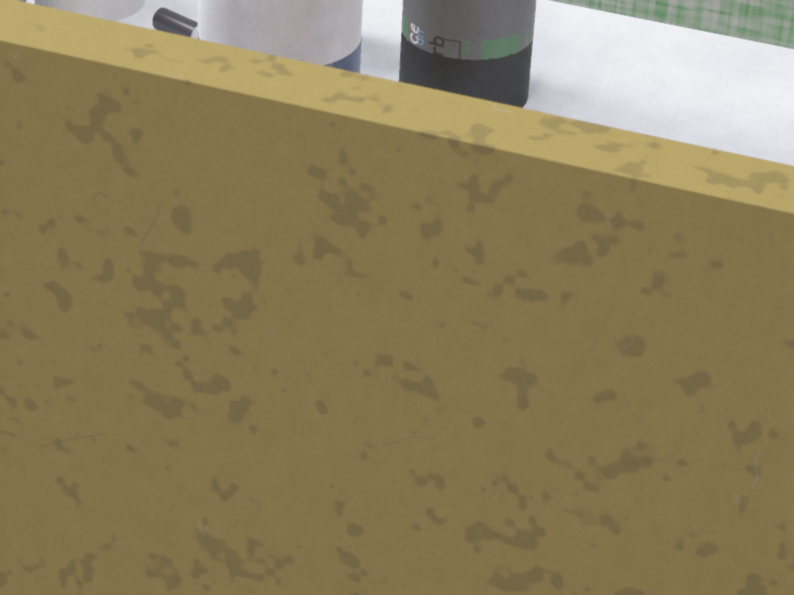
> Which sits closer to the camera, pixel (410,42) or pixel (443,419), in this frame?
pixel (443,419)
> Distance from pixel (153,24) to pixel (762,109)?
roughly 0.37 meters
> From the viewpoint of this shot, is pixel (496,50) under 0.65 meters away?
no
> I need the actual distance from pixel (530,21) to pixel (443,419), not the on-screen one.
roughly 0.85 meters
> In three-dimensional space, how far apart are pixel (524,2) and pixel (496,50)?
roughly 0.03 meters
> Estimate depth: pixel (762,109).
roughly 1.42 meters
> How far away from the viewer does pixel (153,24) sit?
roughly 1.47 meters
> What distance is pixel (530,21) from the camera at?
roughly 1.38 meters
